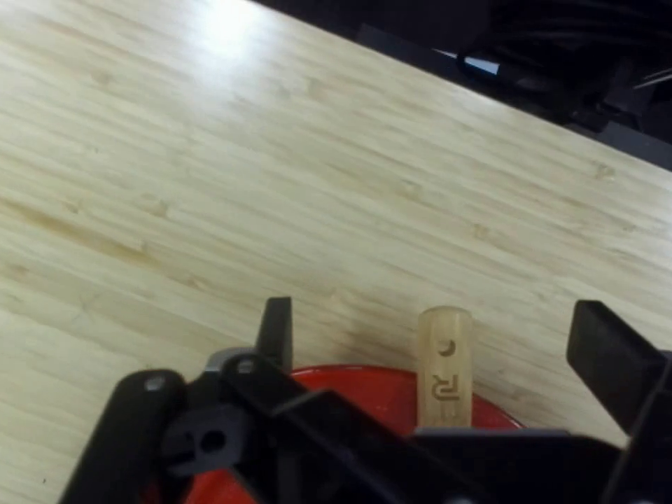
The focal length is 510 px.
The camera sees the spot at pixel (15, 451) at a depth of 26.9cm.
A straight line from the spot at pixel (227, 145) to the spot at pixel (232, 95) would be 2.3cm long.
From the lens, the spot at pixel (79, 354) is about 26.1cm away.
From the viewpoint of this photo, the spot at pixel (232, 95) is 24.0cm away.
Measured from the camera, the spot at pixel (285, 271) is 25.2cm away.
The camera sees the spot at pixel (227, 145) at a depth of 24.3cm.
